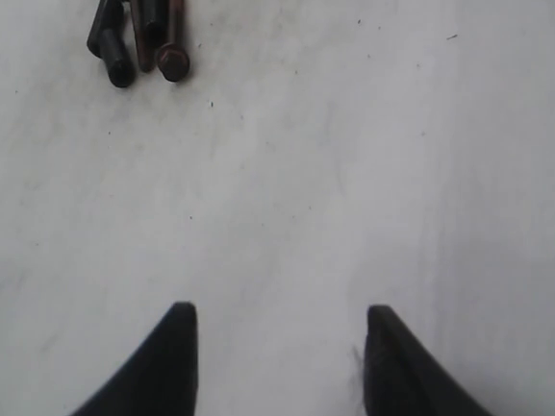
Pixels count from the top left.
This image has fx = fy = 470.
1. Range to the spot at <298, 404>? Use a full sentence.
The range from the camera to the spot at <298, 404> is 6.8 inches.
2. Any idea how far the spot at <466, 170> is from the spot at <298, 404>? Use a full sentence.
The estimated distance from the spot at <298, 404> to the spot at <466, 170> is 4.1 inches.
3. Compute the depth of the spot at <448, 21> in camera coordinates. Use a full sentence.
Measured from the camera, the spot at <448, 21> is 8.1 inches away.
